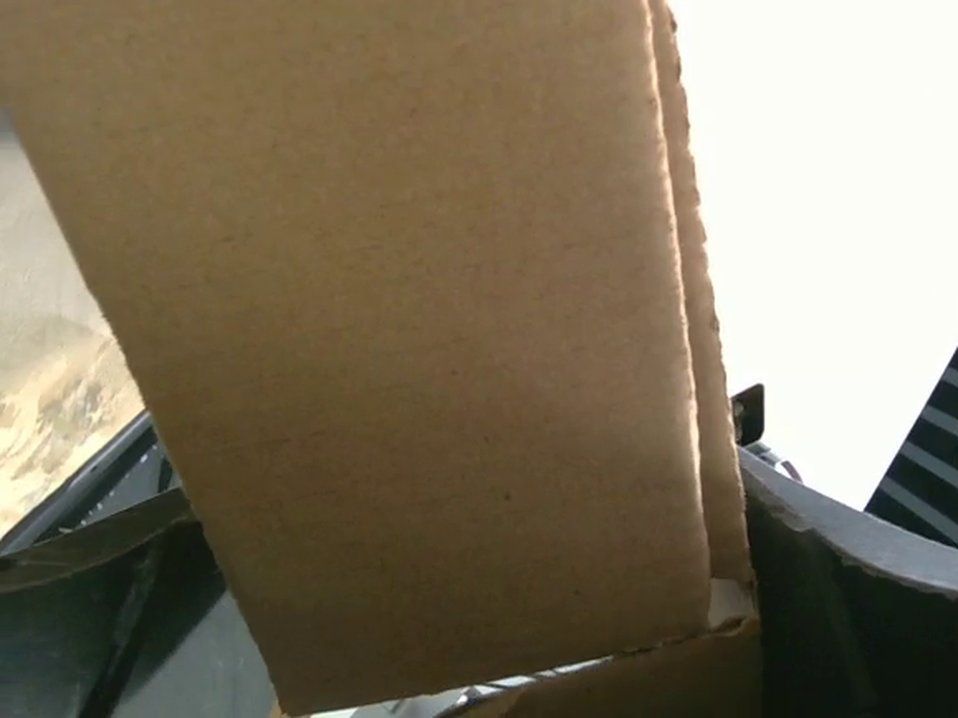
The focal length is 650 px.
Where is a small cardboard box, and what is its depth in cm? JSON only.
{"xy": [366, 171], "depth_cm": 7.7}
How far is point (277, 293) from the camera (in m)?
0.081
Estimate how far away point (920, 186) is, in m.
0.899
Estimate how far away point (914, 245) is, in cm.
92.4
